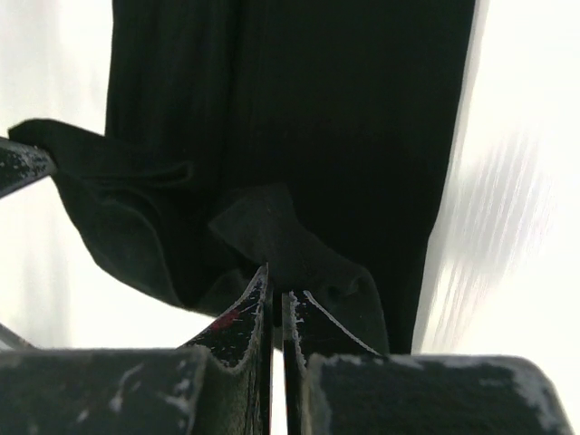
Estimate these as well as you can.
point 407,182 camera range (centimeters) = 20.2
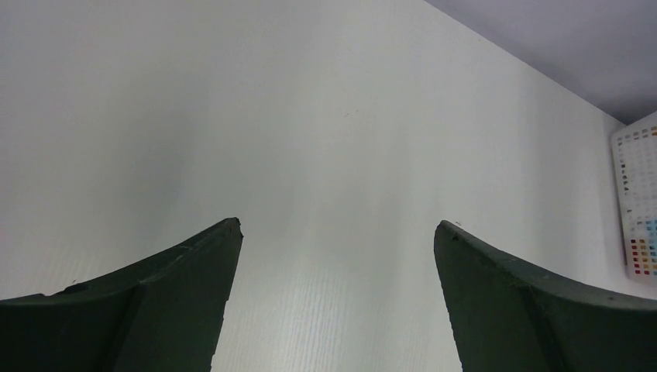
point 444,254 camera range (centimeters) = 13.4
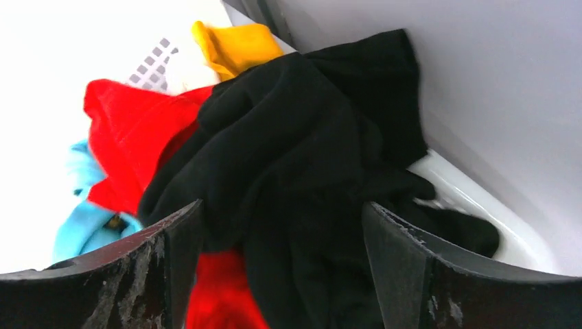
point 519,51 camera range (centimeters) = 11.4
